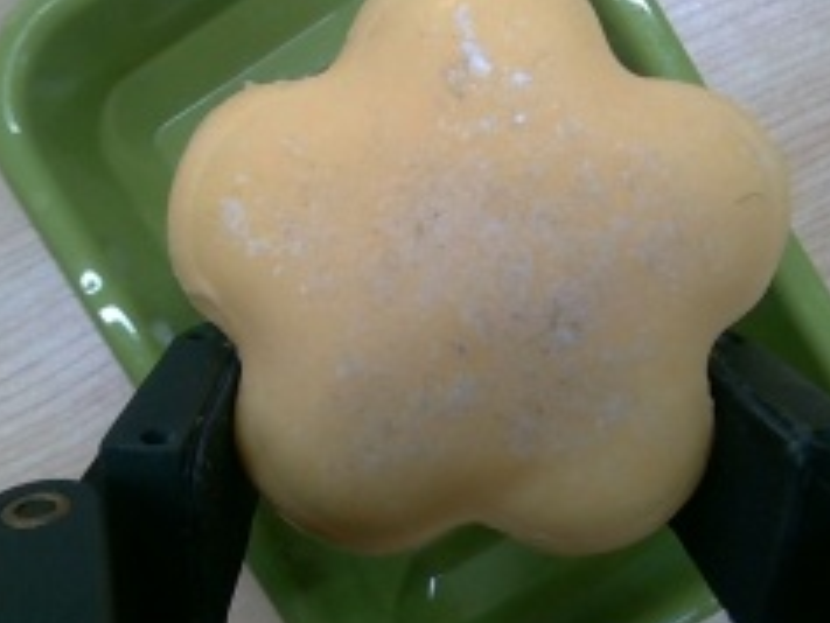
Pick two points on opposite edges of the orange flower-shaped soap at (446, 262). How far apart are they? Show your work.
True size ≈ 6.2 cm
Opposite edges: (235, 99), (703, 460)
Apparent size = √((703 − 235)² + (460 − 99)²) = 591 px
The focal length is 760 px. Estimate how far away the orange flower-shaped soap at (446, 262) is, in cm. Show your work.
Distance = focal length × true size ÷ apparent size = 760 × 6.2 ÷ 591 = 8.0 cm
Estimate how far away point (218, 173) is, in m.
0.076
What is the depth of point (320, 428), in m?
0.077
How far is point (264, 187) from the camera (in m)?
0.076
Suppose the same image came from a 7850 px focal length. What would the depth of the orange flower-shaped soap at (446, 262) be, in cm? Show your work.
Distance = focal length × true size ÷ apparent size = 7850 × 6.2 ÷ 591 = 82.4 cm
